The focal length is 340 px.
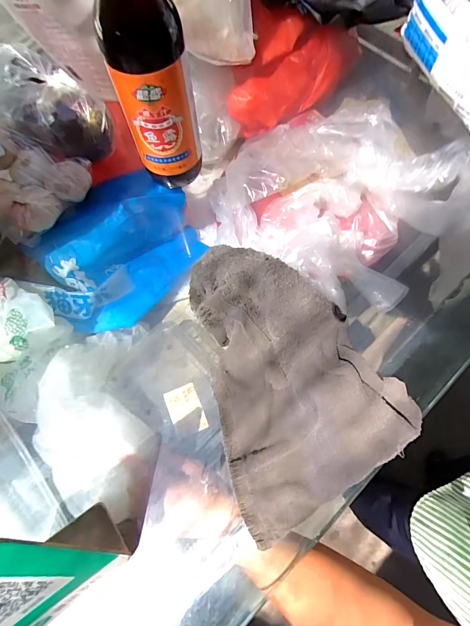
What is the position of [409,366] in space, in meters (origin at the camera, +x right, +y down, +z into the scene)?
(0.182, 0.056, 0.354)

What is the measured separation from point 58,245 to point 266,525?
399mm

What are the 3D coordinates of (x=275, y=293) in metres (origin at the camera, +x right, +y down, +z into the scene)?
(0.039, -0.019, 0.325)

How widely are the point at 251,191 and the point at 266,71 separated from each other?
0.697ft

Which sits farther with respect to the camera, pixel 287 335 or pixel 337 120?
pixel 337 120

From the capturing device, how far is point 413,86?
2.222 feet

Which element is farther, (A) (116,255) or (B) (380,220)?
(B) (380,220)

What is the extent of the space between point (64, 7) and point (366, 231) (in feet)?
1.548

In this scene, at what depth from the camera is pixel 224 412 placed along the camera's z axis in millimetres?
342

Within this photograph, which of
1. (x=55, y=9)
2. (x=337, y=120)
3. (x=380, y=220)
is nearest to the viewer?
(x=55, y=9)

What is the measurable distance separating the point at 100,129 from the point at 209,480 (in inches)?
16.52

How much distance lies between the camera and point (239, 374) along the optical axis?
344 mm

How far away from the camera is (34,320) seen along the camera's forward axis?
401mm

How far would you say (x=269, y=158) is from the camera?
482 millimetres

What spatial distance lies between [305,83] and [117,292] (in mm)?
450

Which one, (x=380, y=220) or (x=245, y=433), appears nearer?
(x=245, y=433)

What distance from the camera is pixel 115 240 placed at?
0.467 m

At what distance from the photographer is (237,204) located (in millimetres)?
513

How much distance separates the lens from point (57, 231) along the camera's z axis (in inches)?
17.00

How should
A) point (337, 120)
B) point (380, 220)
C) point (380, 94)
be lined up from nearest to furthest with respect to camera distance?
point (337, 120), point (380, 220), point (380, 94)

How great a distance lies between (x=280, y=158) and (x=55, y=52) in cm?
31.6

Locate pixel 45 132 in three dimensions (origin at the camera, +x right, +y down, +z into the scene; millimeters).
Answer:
(-232, -222, 415)

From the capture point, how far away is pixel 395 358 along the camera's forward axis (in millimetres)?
359
